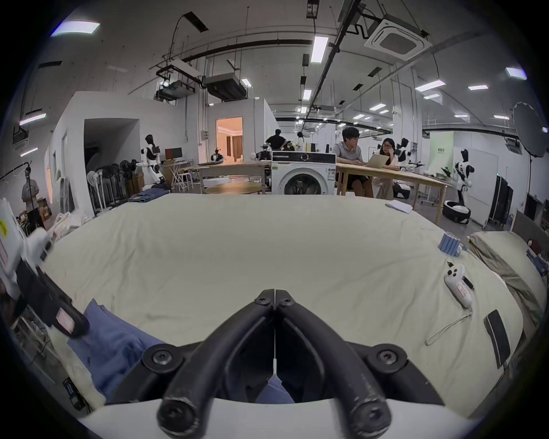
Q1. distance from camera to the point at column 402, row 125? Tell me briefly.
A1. It's 165.0 inches away.

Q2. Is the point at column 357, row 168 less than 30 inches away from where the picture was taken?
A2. nope

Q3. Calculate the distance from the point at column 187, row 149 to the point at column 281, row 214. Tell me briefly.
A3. About 246.7 inches.

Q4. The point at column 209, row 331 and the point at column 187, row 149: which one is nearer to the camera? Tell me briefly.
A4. The point at column 209, row 331 is nearer the lens.

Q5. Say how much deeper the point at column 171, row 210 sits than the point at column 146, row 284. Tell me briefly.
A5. Around 17.7 inches deeper.

